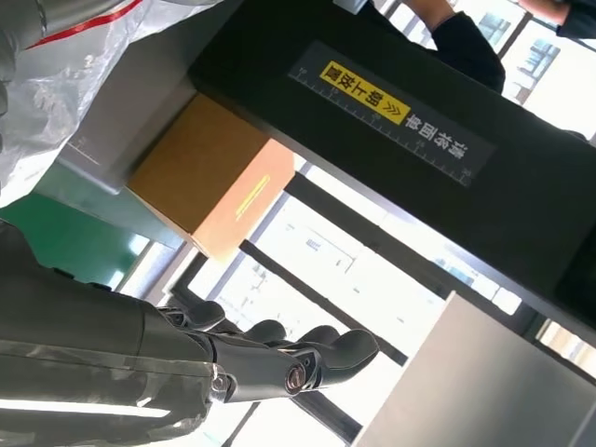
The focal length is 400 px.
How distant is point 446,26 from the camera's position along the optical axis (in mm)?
1141

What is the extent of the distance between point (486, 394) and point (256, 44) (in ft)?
9.181

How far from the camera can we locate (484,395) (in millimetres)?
2594

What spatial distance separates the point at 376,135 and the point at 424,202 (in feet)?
0.258

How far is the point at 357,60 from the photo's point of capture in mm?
411

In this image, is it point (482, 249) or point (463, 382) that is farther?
point (463, 382)

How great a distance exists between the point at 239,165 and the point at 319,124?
0.128 metres

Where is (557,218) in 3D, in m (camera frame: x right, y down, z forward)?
(0.229, -0.004, 0.370)

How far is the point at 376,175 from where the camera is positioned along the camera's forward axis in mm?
386

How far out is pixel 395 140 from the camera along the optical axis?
39.2 cm

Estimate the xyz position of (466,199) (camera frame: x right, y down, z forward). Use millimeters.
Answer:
(152, -22, 376)

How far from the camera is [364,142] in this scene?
393 mm

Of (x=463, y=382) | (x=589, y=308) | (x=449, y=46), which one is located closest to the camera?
(x=589, y=308)

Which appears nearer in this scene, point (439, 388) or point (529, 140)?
point (529, 140)

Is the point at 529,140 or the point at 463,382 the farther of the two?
the point at 463,382

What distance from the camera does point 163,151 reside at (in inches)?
18.67

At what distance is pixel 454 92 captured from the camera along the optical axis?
397 millimetres

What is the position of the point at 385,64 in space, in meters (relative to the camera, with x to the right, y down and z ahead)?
(0.086, -0.159, 0.408)

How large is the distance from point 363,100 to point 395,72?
0.140 ft

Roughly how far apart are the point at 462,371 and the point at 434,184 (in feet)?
8.626

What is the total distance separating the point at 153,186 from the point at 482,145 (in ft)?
1.181

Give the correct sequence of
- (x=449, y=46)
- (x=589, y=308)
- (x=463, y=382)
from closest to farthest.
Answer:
(x=589, y=308) → (x=449, y=46) → (x=463, y=382)

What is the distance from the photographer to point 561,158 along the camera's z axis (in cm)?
37.9
